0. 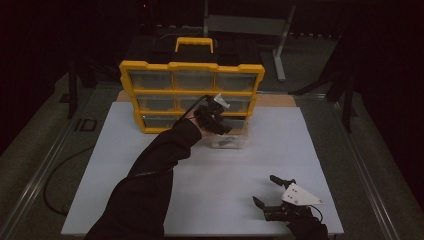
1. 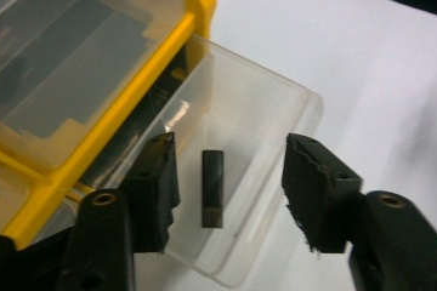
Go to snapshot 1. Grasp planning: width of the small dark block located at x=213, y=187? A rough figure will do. Probably around 16mm.
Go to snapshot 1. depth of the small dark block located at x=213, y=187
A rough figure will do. The small dark block located at x=213, y=187 sits about 199mm away.
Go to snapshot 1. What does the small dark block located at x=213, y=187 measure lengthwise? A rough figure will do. Roughly 58mm at its longest.
